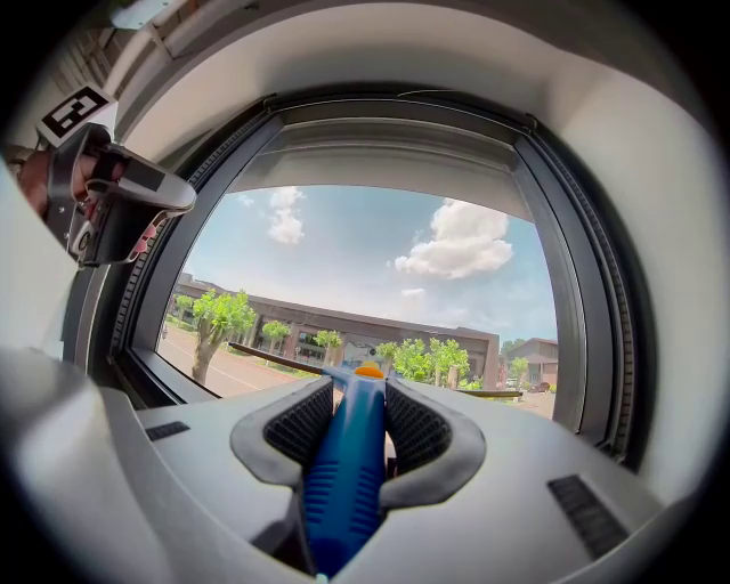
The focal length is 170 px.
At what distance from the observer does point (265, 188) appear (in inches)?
17.34

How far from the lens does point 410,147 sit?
1.366 feet

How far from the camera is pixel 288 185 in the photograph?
1.479 feet

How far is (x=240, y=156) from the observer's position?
317mm

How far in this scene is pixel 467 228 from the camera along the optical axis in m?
0.355

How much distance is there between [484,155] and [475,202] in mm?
221

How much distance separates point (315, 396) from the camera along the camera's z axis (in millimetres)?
80

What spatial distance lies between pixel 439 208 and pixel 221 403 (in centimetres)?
48.4

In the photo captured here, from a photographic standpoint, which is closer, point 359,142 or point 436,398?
point 436,398

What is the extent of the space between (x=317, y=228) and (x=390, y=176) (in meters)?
0.249

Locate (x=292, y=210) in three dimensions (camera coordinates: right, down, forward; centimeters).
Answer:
(-19.4, -24.0, 43.6)

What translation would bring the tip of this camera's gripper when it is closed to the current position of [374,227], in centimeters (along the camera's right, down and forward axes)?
(4.0, -21.7, 29.2)

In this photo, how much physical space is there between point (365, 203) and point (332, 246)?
5.65 inches

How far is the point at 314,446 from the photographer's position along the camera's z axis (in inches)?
2.92

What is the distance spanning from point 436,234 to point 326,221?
10.79 inches

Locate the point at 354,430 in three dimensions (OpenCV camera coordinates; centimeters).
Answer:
(-0.4, 6.9, 7.4)

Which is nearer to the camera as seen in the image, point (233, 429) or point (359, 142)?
point (233, 429)

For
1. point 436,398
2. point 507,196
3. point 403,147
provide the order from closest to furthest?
1. point 436,398
2. point 507,196
3. point 403,147

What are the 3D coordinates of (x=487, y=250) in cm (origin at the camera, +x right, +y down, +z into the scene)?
(29.4, -10.4, 33.9)

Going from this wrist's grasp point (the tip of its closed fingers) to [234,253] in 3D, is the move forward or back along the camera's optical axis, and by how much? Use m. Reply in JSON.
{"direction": "forward", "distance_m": 0.307}

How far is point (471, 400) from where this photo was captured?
0.062m

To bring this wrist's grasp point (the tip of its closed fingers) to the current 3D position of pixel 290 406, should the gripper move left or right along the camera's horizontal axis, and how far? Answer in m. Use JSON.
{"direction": "left", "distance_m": 0.023}

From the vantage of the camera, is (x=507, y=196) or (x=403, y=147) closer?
(x=507, y=196)

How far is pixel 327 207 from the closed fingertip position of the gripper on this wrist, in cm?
43.9

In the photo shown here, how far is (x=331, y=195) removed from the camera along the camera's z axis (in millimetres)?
430

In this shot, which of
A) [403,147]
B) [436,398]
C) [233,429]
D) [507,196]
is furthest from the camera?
[403,147]

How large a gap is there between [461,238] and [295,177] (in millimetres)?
508
